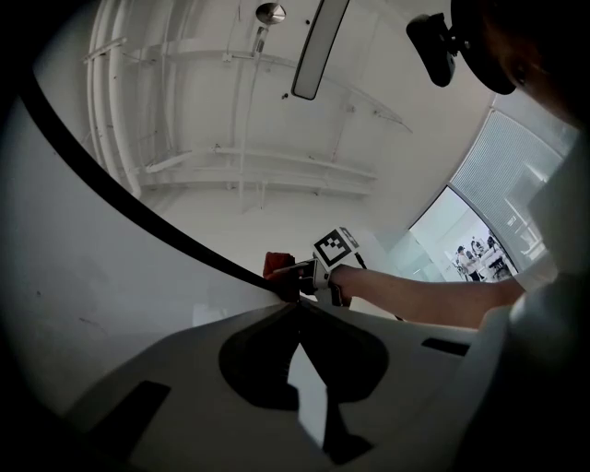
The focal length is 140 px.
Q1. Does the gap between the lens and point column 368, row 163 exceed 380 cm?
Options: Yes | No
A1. No

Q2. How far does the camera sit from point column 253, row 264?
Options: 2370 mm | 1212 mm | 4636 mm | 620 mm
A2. 1212 mm

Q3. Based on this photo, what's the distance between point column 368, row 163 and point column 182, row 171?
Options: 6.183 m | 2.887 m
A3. 2.887 m

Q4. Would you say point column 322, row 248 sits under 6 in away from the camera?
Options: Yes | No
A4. No

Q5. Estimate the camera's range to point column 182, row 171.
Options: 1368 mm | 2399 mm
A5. 1368 mm

